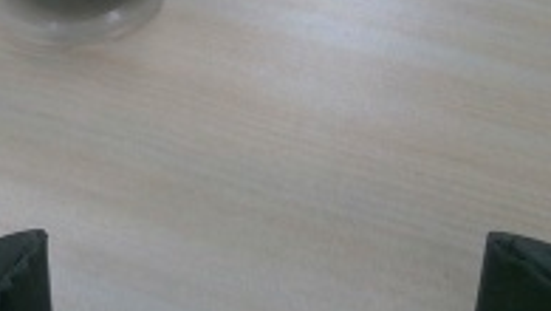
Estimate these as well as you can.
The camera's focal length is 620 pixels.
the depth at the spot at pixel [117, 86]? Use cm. 15 cm
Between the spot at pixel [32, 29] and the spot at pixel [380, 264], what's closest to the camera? the spot at pixel [380, 264]
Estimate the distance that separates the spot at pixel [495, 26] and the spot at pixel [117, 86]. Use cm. 10 cm
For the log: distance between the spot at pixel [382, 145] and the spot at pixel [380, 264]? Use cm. 3 cm
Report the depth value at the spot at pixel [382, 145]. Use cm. 14 cm
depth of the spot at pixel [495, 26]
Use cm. 17 cm
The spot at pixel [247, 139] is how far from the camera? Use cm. 14 cm
